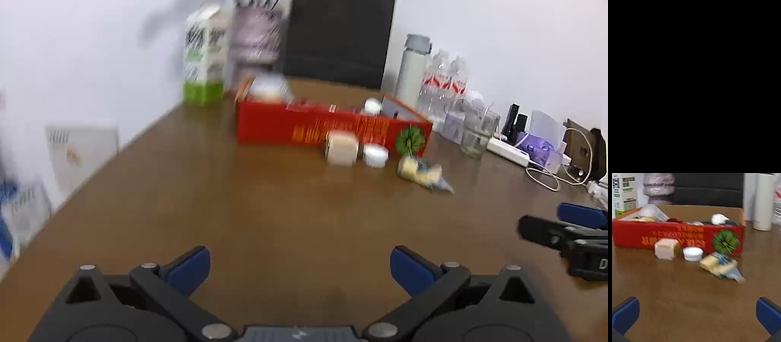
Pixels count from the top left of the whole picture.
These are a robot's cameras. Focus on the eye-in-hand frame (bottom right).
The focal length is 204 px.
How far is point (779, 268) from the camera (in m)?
0.40
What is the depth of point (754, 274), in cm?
38.0
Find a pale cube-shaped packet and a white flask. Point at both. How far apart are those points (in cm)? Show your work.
Pale cube-shaped packet: at (666, 248), depth ≈ 42.6 cm
White flask: at (763, 193), depth ≈ 60.6 cm
Difference across the image ≈ 32.8 cm
Depth difference = 60.6 - 42.6 = 18.0 cm
Straight-line distance = sqrt(difference across the image^2 + depth difference^2) = sqrt(32.8^2 + 18.0^2) = 37.4 cm
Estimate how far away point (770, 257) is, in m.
0.45
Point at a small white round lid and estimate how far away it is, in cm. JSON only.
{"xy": [693, 253], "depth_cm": 42.7}
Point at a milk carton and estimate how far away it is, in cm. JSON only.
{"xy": [625, 188], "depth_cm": 67.5}
